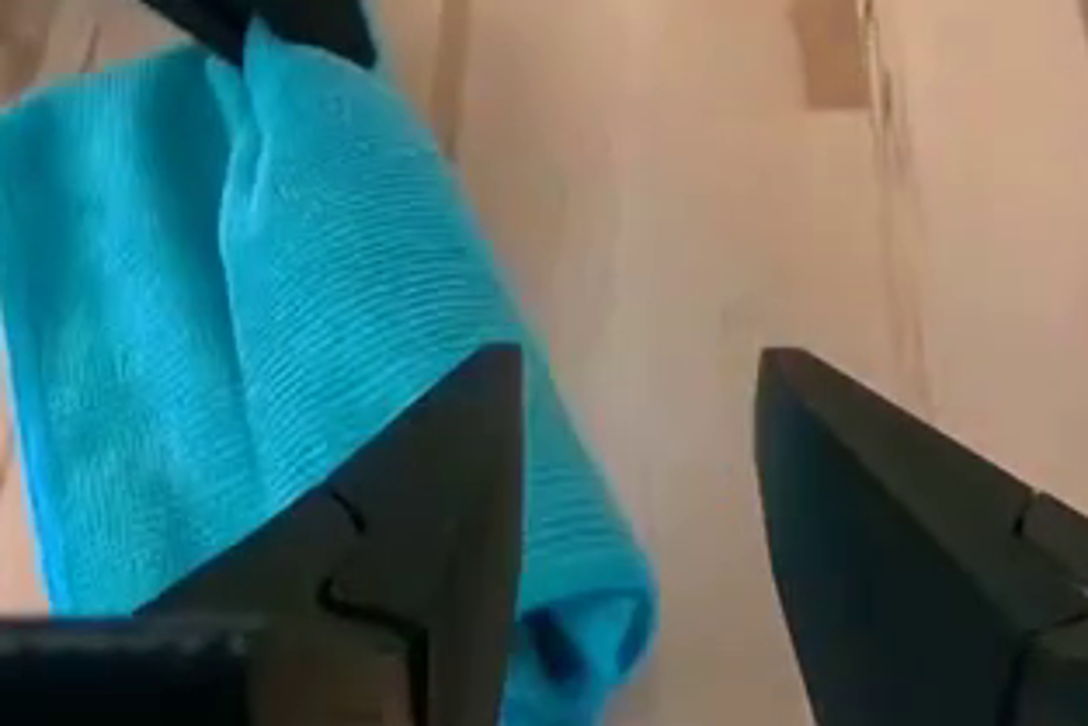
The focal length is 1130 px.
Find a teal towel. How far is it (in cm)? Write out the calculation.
Location: (245, 265)
Edges: (42, 567), (519, 326)
Size in the image = √((519 - 42)² + (567 - 326)²) = 534 px
Real size ≈ 9.0 cm
Distance = focal length × real size / size in the image = 1130 × 9.0 / 534 = 19.0 cm
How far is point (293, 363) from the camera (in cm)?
18.1
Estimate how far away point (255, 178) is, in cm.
20.1
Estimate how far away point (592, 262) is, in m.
0.208
